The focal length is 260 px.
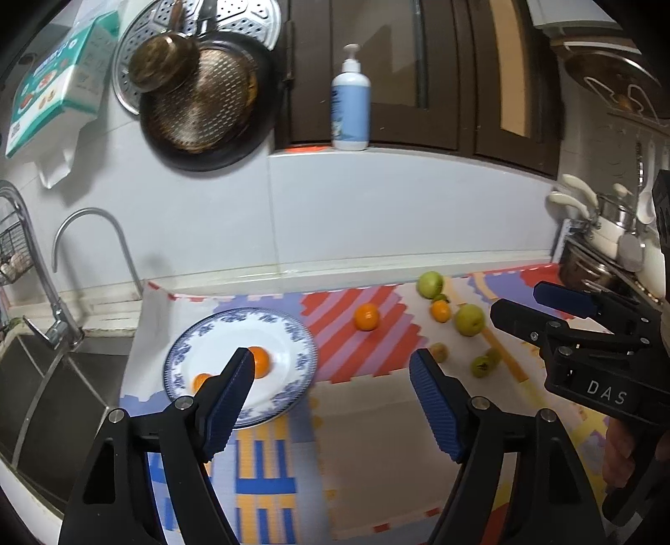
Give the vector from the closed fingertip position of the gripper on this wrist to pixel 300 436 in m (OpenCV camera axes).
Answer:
(-0.033, 0.126, 0.109)

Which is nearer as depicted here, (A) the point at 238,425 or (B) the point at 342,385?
(A) the point at 238,425

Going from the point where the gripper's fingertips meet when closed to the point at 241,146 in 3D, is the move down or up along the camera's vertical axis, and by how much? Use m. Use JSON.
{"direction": "up", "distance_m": 0.228}

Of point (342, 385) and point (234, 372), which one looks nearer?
point (234, 372)

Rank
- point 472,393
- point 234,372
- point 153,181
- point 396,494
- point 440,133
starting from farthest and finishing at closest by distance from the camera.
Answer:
1. point 440,133
2. point 153,181
3. point 472,393
4. point 396,494
5. point 234,372

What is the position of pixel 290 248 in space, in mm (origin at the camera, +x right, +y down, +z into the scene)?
(-70, -62, 429)

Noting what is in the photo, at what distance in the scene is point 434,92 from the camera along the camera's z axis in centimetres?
36.6

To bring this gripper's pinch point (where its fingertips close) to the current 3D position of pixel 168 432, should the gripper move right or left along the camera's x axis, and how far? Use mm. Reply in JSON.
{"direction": "left", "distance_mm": 48}

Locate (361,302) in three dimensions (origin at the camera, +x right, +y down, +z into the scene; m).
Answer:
(0.051, 0.029, 0.443)

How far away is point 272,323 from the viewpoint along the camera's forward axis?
38.6 centimetres

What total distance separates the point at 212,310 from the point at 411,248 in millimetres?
377

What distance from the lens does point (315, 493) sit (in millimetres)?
184

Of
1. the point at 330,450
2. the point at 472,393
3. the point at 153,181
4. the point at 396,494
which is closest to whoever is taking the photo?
the point at 396,494

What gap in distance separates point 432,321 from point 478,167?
301 millimetres

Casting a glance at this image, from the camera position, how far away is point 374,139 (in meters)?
0.409

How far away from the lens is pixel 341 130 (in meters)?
0.347

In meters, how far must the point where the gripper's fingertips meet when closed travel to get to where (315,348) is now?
0.214

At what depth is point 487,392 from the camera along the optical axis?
27.0 centimetres

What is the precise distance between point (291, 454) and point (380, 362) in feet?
0.555

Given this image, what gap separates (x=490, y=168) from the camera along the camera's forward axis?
0.393m

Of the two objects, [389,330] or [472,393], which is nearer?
[472,393]

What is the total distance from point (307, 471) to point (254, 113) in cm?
42.1

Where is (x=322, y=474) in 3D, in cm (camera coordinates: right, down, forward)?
(-1.0, 18.5, 20.2)

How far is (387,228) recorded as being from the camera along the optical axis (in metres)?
0.436

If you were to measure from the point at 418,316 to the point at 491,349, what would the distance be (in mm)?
138

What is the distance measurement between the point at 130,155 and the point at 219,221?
0.686 ft

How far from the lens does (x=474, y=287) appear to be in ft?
1.567
